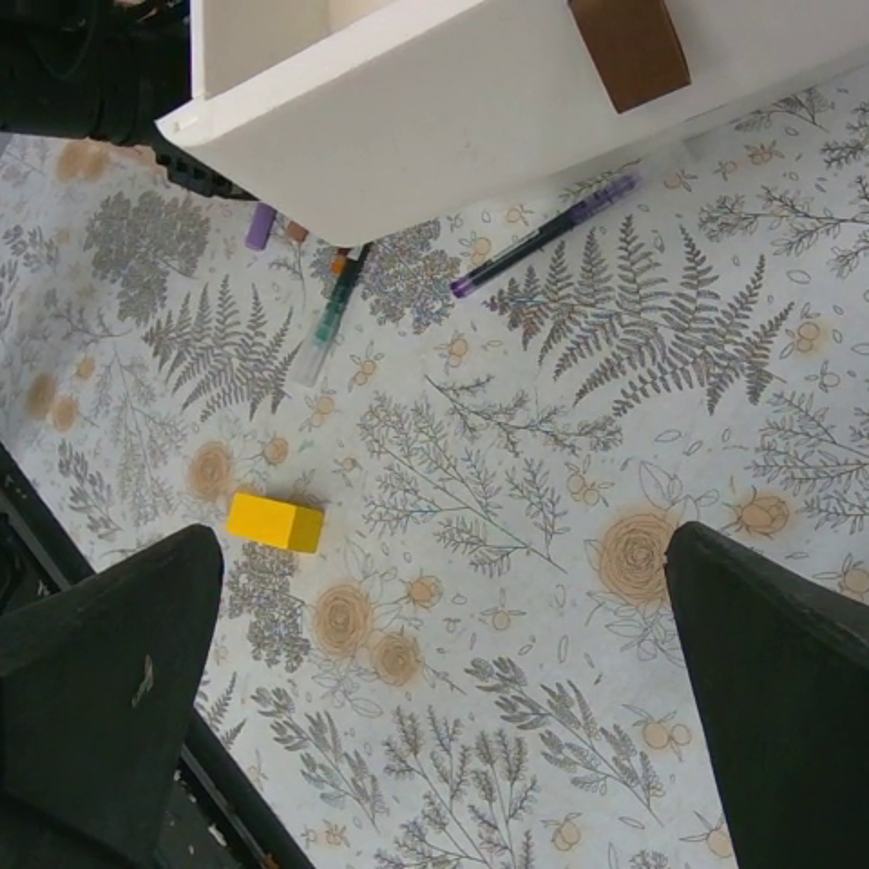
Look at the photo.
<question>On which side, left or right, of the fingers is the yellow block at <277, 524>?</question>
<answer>left</answer>
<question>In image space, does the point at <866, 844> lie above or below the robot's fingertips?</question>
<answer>below</answer>
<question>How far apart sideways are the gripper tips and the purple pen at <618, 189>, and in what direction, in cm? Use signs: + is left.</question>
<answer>-8.9</answer>
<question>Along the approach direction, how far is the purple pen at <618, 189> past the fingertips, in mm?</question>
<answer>281</answer>
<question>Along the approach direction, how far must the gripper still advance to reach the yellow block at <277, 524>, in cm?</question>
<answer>16.6</answer>
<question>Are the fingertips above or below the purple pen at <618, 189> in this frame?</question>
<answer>below</answer>
